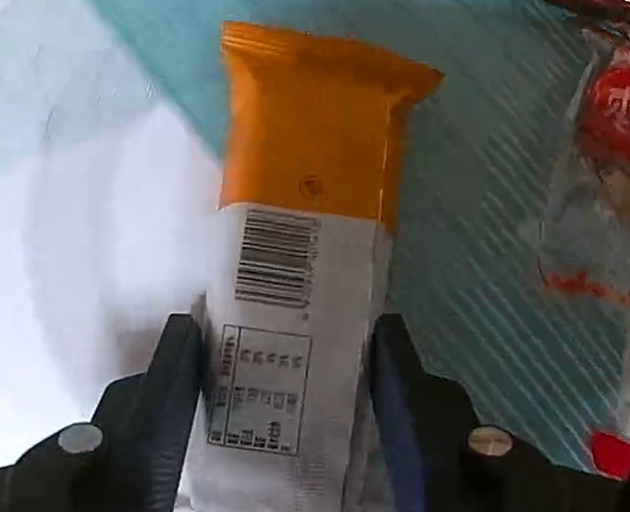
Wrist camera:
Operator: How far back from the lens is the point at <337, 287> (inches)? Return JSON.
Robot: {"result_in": 4.6}
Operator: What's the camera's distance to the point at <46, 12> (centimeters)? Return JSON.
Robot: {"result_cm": 12.4}
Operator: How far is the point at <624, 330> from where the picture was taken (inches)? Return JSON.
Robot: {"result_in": 5.2}
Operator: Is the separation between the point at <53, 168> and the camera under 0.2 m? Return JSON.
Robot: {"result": true}
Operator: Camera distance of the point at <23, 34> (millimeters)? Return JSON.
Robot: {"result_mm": 123}
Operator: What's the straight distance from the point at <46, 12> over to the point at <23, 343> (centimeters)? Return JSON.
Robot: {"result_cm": 8.1}
